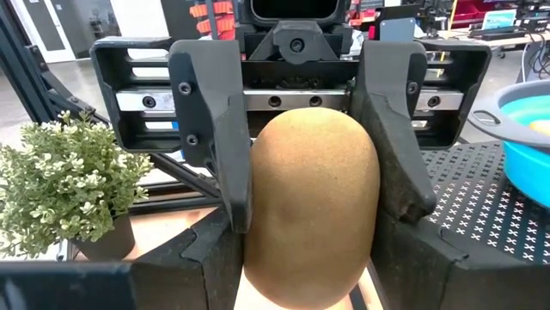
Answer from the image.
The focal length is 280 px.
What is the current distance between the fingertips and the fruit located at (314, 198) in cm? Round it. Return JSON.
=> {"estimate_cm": 3}
